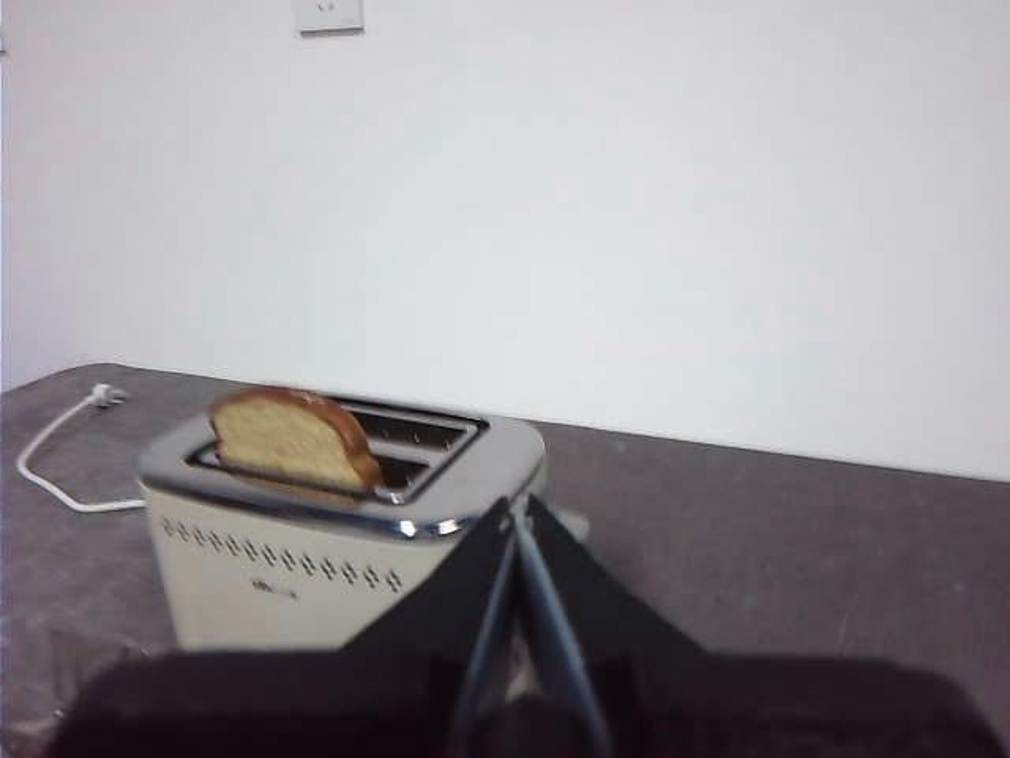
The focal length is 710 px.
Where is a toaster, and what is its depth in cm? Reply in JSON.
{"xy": [272, 561], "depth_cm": 41.1}
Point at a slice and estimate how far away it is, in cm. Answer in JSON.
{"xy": [295, 435], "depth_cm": 41.9}
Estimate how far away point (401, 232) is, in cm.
88.7
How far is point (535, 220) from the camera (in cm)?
82.4
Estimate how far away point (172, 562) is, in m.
0.451
